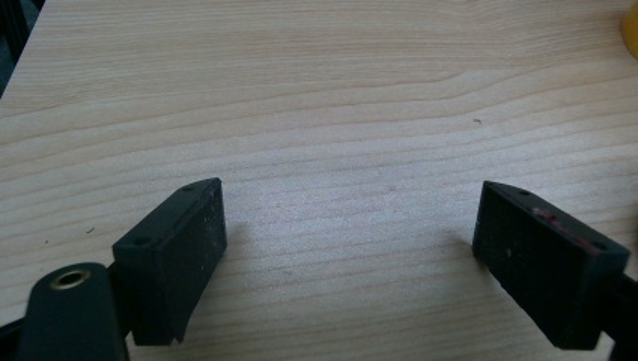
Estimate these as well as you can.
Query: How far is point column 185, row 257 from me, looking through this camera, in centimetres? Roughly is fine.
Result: 7 centimetres or so.
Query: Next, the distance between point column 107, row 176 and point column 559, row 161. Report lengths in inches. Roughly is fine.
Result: Just about 6 inches.
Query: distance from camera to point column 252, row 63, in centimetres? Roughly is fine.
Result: It's 14 centimetres away.
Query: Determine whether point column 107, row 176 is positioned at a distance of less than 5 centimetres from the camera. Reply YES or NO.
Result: NO
